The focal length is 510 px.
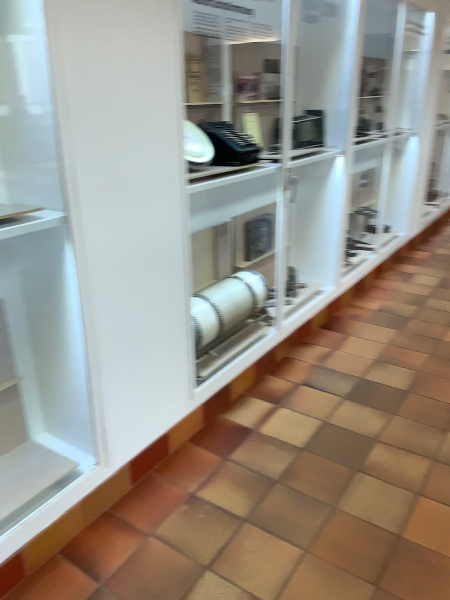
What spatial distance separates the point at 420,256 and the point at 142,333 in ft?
12.2

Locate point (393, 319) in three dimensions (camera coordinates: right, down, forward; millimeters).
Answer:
(1201, 136, 3616)

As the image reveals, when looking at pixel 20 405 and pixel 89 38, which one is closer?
pixel 89 38

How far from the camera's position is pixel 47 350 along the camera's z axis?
1.95 meters

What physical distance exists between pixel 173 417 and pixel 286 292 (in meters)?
1.62

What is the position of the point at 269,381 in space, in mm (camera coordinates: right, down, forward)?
(248, 454, 2842)

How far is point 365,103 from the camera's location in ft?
10.8

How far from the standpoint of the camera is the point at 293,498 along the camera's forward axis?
2.02m

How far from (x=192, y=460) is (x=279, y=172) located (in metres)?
1.85

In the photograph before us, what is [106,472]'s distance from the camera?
6.61 ft

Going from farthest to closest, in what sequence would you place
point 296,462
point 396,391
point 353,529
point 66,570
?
point 396,391
point 296,462
point 353,529
point 66,570

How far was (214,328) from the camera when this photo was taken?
2.64 metres

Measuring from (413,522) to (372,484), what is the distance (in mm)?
224

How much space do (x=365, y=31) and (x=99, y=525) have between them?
3028mm

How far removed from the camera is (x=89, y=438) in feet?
6.50

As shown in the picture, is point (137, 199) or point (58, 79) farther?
point (137, 199)

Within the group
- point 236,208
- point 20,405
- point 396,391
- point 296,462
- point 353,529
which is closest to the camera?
point 353,529

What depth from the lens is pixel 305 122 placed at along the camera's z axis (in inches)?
128

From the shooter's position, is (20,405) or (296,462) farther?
(296,462)

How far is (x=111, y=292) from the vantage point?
1.82 m

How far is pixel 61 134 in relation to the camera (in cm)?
158

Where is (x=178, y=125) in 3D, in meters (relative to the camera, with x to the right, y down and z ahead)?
(-0.17, -0.65, 1.89)

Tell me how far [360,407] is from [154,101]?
177cm
